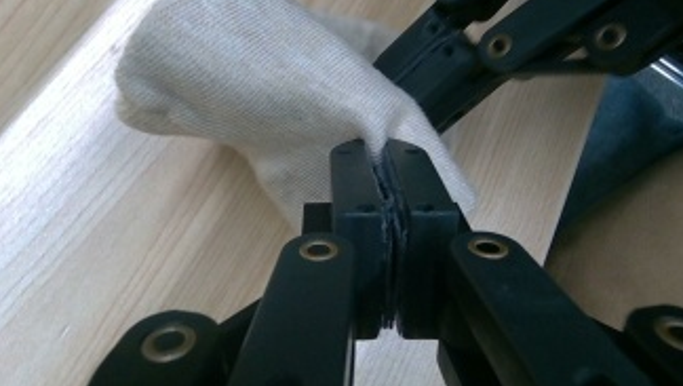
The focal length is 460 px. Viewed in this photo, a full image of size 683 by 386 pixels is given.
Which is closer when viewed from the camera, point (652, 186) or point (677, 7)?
point (677, 7)

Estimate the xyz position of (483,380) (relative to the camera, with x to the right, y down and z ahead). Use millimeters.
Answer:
(22, 28, 69)

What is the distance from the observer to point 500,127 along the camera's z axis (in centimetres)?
17.1

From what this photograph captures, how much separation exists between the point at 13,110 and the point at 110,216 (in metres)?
0.042

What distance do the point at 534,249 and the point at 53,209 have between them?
6.08 inches

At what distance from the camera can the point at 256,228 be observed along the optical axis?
0.464ft

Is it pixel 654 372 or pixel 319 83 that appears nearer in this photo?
pixel 654 372

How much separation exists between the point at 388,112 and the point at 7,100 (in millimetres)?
116

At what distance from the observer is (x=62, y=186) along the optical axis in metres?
0.131

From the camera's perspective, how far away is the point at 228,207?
14.1 cm

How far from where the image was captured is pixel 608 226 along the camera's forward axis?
206 mm

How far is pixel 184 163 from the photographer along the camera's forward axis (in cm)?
14.1

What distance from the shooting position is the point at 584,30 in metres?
0.094

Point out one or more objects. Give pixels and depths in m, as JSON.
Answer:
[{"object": "cloth", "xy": [264, 91], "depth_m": 0.084}]

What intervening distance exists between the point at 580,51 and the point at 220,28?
3.11 inches

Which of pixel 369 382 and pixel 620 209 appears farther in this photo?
pixel 620 209

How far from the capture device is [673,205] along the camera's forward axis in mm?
201

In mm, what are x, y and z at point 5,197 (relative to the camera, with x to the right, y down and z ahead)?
(-94, 1, 127)
